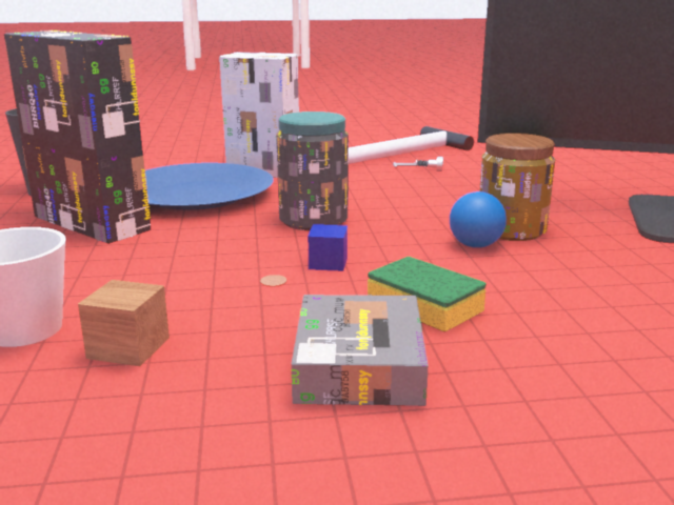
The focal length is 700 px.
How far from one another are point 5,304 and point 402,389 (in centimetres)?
31.9

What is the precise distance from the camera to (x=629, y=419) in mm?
478

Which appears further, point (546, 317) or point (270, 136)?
point (270, 136)

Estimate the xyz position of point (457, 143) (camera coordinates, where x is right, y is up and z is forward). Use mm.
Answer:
(210, 190, 1217)

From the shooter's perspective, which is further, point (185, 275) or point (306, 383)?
point (185, 275)

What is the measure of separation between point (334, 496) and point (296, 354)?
0.115m

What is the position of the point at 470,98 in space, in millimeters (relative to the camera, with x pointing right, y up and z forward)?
(333, 386, 1749)

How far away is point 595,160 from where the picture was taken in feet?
3.784

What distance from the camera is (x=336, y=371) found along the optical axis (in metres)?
0.484

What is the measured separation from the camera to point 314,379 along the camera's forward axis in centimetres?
48.7

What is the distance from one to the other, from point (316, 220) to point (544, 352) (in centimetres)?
34.5

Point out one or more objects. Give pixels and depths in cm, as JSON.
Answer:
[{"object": "hammer", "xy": [412, 144], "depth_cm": 119.1}, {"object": "box", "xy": [256, 105], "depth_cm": 102.5}, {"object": "cube", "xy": [124, 322], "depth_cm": 53.2}]

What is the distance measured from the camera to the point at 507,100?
862mm

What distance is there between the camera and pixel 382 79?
6.816 feet

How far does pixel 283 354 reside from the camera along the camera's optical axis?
56.2 cm

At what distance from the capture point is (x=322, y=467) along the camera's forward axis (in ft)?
1.416

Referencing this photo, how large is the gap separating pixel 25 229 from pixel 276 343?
0.244 m

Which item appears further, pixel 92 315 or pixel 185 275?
pixel 185 275
